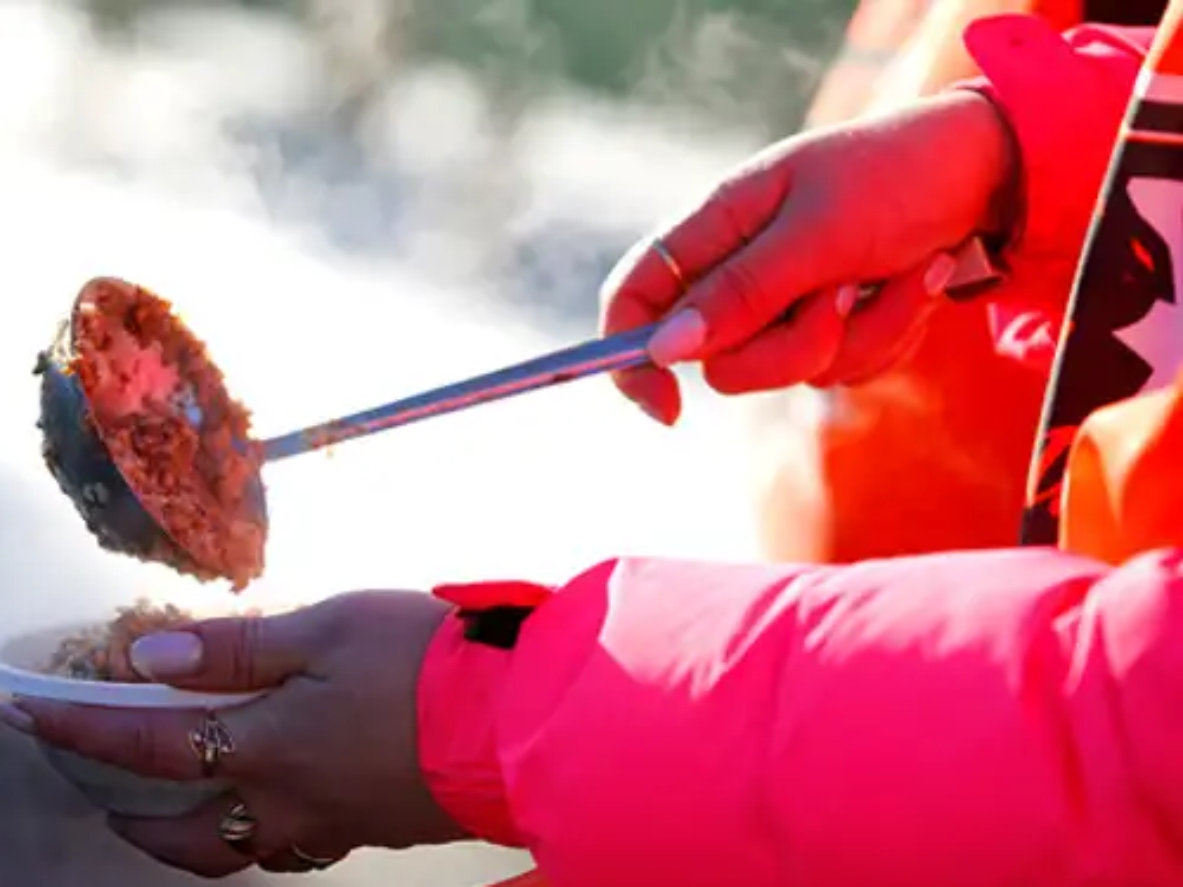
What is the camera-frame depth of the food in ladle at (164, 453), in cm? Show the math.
Edge pixels: (74, 298), (257, 579)
True size across the view ≈ 11.4 cm
Apparent size = sqrt((257 - 74)^2 + (579 - 298)^2) = 335 px
Focal length ≈ 7170 px
Distance from the camera = focal length * true size / apparent size = 7170 * 11.4 / 335 = 244.0 cm
